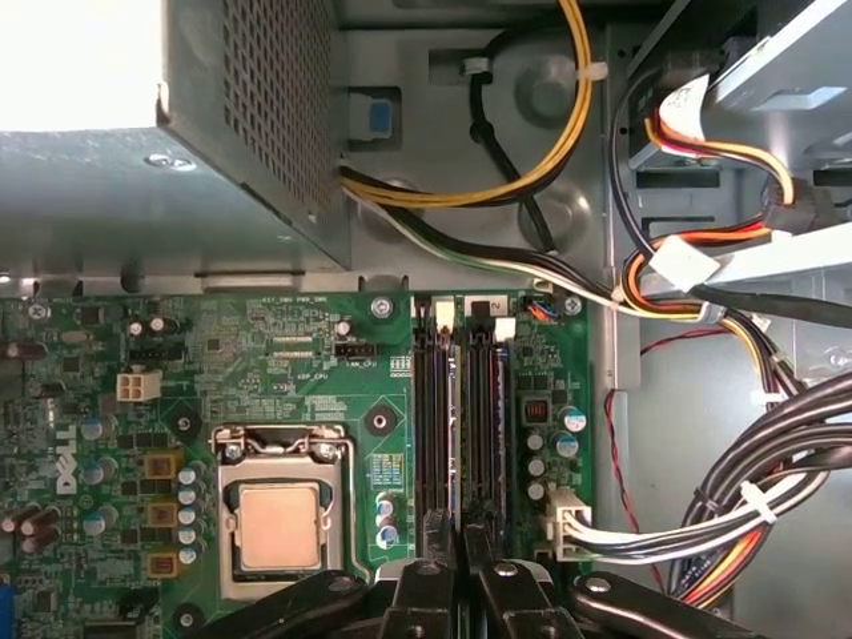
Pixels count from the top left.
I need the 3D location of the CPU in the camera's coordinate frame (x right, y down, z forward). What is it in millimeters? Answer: -54, 74, 194
